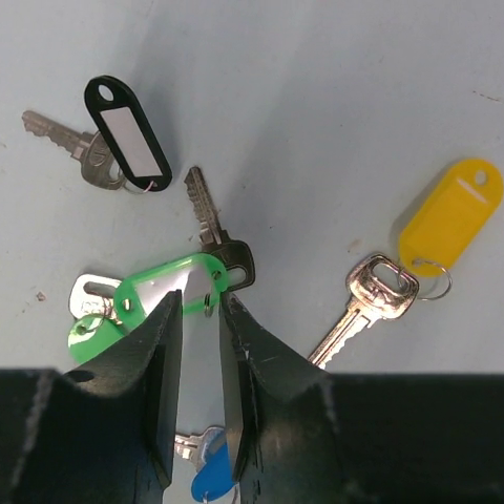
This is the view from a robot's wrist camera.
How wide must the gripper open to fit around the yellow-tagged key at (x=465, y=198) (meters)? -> Roughly 0.021 meters
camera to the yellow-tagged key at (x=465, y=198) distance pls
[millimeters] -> Roughly 149 millimeters
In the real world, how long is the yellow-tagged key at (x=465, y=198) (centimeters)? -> Roughly 4.9 centimeters
